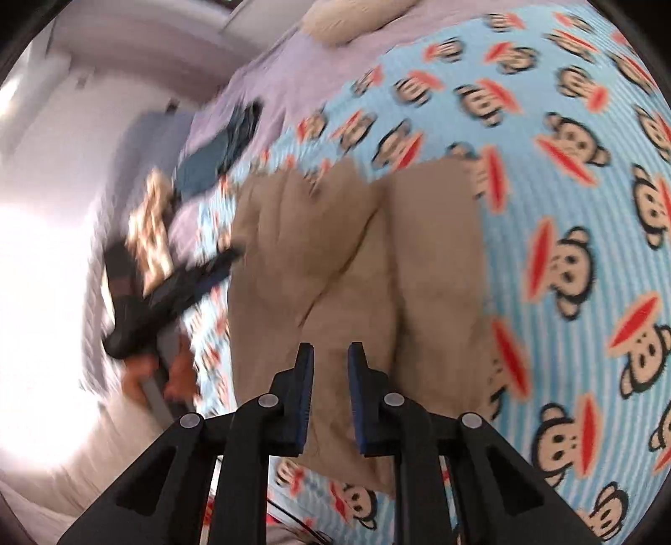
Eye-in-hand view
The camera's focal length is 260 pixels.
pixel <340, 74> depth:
39.8 cm
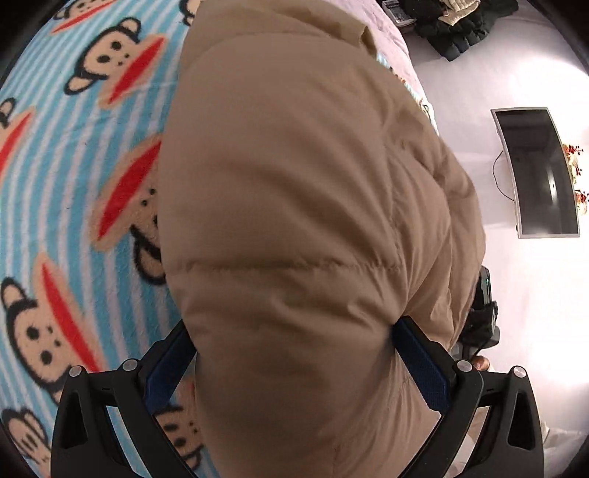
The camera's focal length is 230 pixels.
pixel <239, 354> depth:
6.8 cm
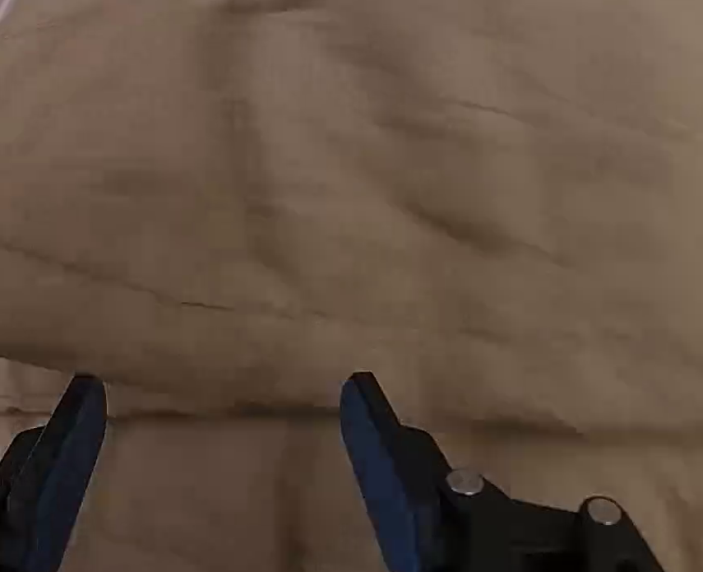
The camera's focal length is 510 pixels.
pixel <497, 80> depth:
18.1 cm
